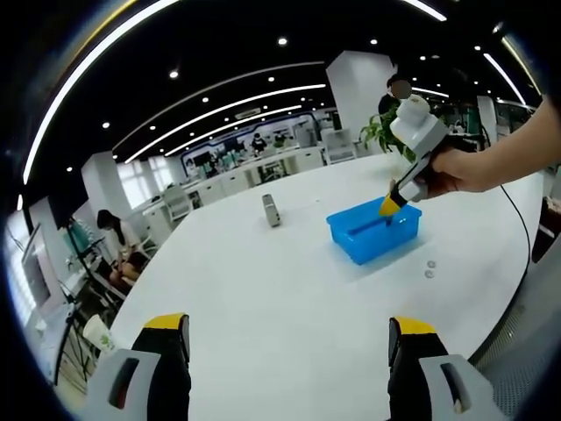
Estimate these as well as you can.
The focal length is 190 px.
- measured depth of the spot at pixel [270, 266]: 372 mm
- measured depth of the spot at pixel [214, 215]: 823 mm
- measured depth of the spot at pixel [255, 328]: 242 mm
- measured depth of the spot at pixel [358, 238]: 370 mm
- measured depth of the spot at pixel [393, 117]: 553 mm
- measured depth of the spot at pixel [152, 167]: 4726 mm
